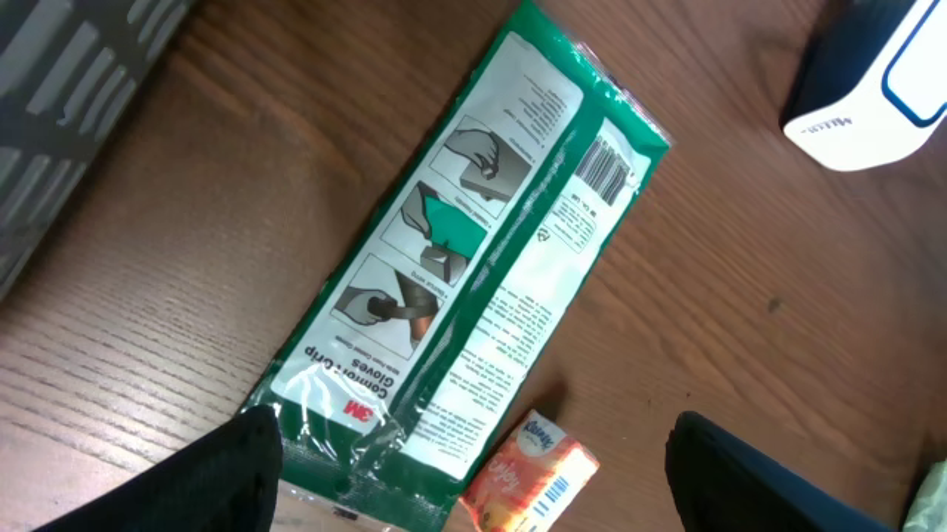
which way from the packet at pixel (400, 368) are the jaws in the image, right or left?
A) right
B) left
A) right
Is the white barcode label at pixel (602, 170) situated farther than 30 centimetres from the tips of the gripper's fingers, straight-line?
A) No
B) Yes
A) No
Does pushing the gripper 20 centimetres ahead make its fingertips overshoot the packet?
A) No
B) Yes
B) Yes
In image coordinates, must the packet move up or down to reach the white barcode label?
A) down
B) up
B) up
